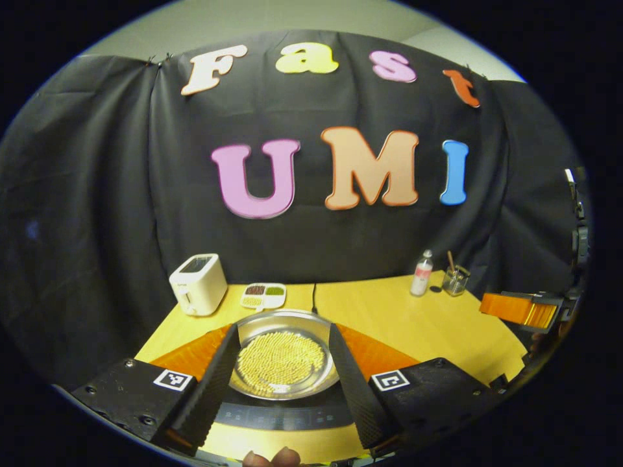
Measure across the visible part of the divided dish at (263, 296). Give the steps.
Real size: about 15.7 cm
Edge pixels: (241, 297), (285, 297)
Size in pixels = 285 - 241 = 44 px
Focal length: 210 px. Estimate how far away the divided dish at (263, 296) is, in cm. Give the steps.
Distance = focal length * real size / size in pixels = 210 * 15.7 / 44 = 74.9 cm
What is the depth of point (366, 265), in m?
0.764
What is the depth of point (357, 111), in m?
0.539
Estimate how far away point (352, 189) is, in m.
0.641
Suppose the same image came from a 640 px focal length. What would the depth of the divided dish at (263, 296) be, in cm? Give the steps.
Distance = focal length * real size / size in pixels = 640 * 15.7 / 44 = 228.4 cm
